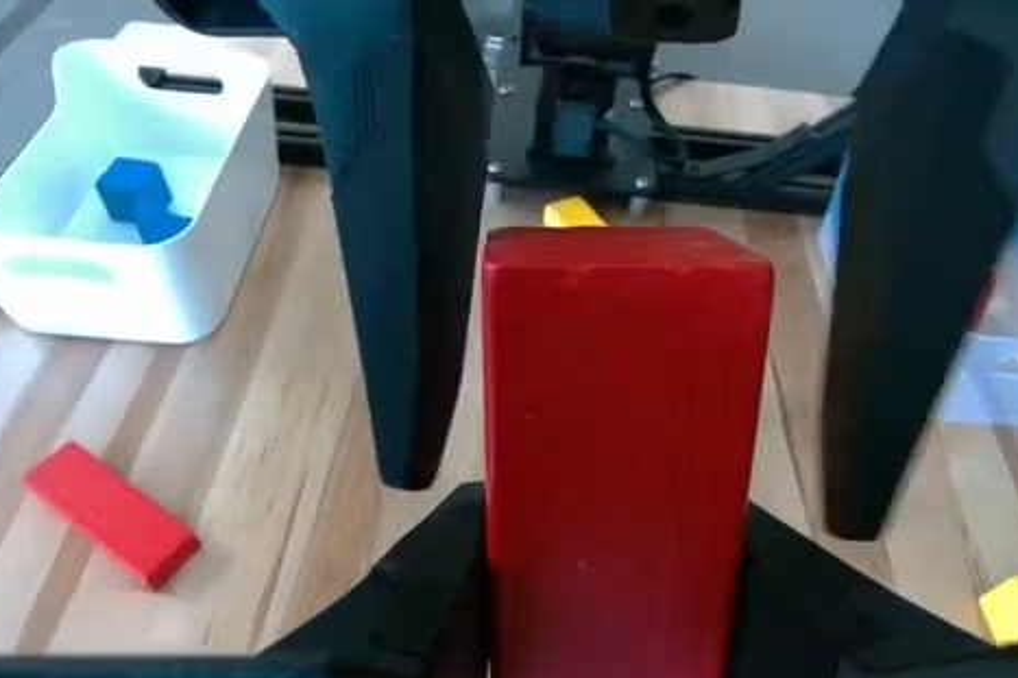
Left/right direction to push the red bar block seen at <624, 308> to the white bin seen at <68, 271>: left.
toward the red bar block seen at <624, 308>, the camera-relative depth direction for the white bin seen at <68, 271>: closer
